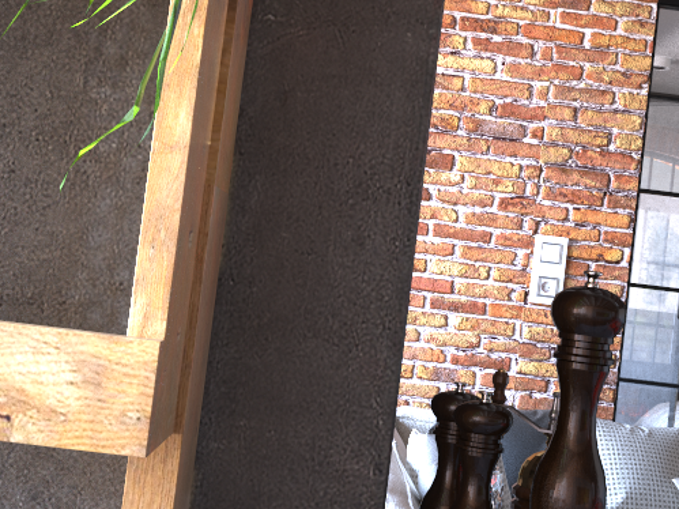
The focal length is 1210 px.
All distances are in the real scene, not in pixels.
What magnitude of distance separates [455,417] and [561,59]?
3790 mm

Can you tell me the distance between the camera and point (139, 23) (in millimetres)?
935

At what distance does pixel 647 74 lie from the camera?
4547 mm

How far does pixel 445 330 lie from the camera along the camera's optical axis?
14.9ft

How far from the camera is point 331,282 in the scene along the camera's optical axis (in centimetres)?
93

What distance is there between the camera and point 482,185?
14.9 feet

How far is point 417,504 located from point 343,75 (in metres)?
1.93

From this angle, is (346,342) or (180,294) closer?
(180,294)

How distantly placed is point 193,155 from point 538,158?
3.89 meters

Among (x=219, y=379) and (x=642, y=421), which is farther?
(x=642, y=421)

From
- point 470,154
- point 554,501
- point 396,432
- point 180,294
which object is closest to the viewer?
point 180,294

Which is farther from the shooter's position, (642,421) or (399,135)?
(642,421)

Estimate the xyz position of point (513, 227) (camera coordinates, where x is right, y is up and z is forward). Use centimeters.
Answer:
(66, 10, 454)

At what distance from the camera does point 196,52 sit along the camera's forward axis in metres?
0.74

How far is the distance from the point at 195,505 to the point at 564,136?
3791 mm

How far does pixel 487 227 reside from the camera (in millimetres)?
4542

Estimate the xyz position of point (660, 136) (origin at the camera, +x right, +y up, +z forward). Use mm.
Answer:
(1275, 467, 4743)

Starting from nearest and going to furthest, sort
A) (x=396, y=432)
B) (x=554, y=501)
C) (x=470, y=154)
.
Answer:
(x=554, y=501)
(x=396, y=432)
(x=470, y=154)

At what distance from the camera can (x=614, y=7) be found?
4548mm

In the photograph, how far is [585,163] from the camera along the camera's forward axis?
14.9ft

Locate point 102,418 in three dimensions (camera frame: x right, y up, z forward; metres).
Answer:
(-0.14, -0.10, 0.72)

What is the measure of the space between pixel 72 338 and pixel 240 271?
229 millimetres

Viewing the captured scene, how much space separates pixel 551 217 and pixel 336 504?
371cm
